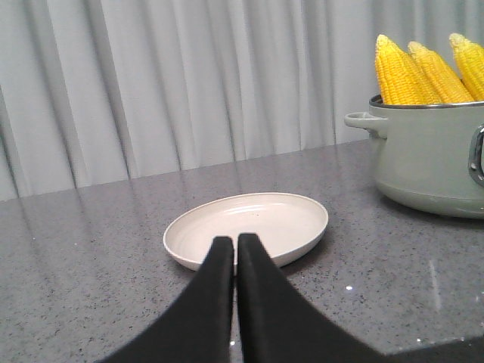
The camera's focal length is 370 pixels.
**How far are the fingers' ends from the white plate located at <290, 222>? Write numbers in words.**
Three hundred sixty-five millimetres

